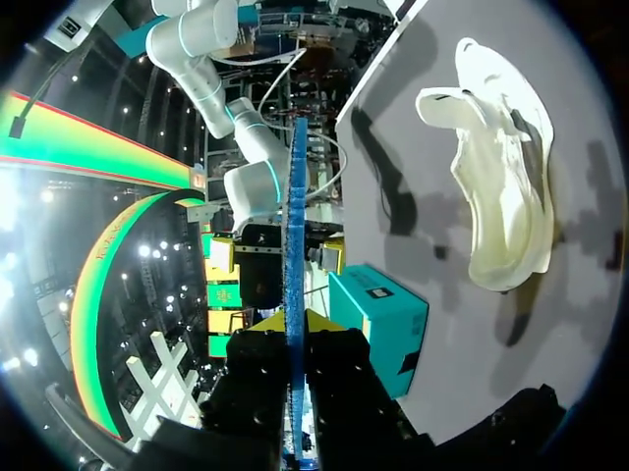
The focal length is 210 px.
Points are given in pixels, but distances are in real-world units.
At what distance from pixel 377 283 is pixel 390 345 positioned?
0.191 m

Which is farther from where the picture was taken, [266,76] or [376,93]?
[266,76]

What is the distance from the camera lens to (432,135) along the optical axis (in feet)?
1.001

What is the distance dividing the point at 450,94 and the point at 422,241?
34.7 centimetres

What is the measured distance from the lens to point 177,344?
4.630 m

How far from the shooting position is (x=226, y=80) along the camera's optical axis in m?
1.946

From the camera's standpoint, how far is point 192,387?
424.8cm

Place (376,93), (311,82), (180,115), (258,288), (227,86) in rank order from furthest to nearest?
(180,115)
(311,82)
(227,86)
(376,93)
(258,288)

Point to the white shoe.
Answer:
(501,187)

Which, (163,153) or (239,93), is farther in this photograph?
(163,153)

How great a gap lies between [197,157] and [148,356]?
6.058 meters

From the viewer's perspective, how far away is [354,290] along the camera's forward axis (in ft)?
1.608

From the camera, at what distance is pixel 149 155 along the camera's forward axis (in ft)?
11.933

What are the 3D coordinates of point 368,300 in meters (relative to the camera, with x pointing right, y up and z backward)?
(0.131, -0.143, -0.425)

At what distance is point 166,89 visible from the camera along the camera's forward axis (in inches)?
145.85

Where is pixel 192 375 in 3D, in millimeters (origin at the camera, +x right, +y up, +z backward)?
(-3643, -4424, -4677)

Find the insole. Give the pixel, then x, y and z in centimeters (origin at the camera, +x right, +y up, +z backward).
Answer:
(293, 295), at (-0.6, -2.4, -7.8)

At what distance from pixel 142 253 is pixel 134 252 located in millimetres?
319

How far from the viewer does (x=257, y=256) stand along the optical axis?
0.808 feet
